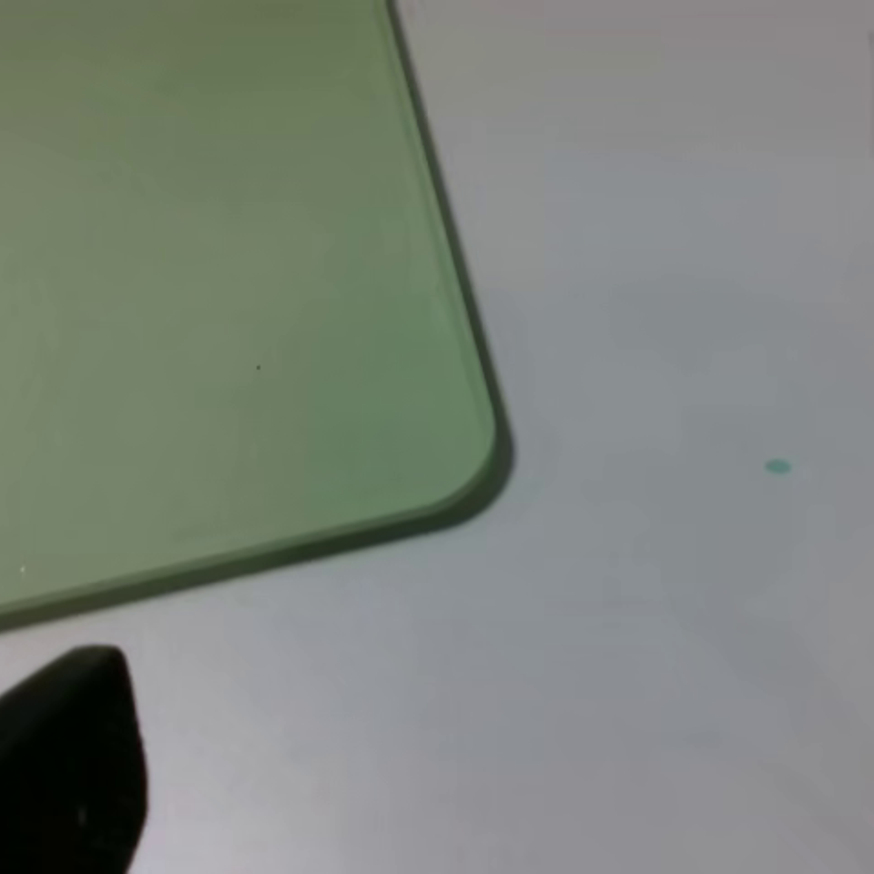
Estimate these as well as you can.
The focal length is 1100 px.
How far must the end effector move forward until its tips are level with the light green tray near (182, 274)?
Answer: Approx. 0.358 m.
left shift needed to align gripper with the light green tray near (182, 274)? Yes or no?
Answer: Yes.
